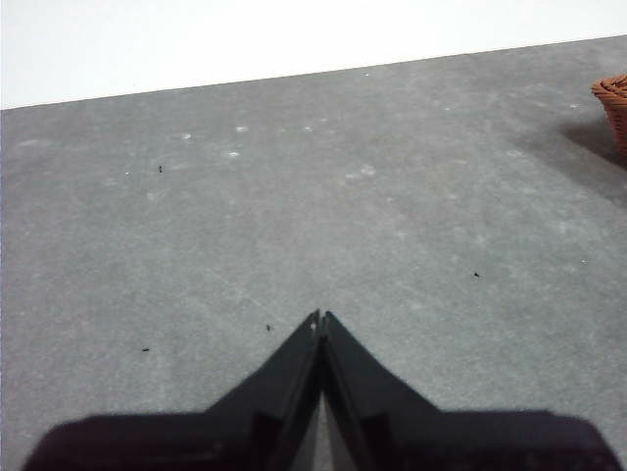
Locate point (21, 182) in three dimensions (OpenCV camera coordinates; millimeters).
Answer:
(-305, -55, 455)

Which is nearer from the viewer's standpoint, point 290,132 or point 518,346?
point 518,346

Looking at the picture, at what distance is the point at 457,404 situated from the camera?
229 millimetres

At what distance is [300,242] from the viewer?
1.145 feet

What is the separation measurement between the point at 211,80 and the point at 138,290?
0.49m

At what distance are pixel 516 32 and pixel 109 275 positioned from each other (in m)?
0.81

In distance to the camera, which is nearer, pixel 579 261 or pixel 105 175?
pixel 579 261

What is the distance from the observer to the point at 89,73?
0.66 meters

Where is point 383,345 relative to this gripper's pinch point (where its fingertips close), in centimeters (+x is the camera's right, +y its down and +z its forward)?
(3.7, 3.7, 12.8)

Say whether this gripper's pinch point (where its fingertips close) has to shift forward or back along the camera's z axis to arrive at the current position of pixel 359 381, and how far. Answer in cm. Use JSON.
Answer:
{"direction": "back", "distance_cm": 4.3}

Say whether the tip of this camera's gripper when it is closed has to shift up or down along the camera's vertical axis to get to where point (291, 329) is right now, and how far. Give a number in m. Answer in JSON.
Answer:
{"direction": "down", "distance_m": 0.030}

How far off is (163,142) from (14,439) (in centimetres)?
36.9

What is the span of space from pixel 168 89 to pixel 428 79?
1.310 ft

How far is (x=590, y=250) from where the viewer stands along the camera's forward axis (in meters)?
0.33

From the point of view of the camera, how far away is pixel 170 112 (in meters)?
0.61

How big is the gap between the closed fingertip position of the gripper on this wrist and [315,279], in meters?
0.18

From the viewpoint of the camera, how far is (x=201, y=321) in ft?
0.93

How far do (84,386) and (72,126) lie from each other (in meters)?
0.45

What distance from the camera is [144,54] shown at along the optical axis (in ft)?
2.18

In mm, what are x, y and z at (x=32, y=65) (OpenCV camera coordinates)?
(-406, -241, 629)

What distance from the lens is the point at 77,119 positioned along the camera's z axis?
0.60m

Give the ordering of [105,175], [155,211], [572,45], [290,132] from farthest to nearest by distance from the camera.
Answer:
1. [572,45]
2. [290,132]
3. [105,175]
4. [155,211]

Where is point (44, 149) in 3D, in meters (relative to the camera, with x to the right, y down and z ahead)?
(-0.322, -0.101, 0.520)

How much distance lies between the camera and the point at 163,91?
27.00 inches

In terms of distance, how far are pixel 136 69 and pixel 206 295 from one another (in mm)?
510

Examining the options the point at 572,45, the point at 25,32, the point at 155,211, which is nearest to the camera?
the point at 155,211

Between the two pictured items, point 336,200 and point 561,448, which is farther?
point 336,200
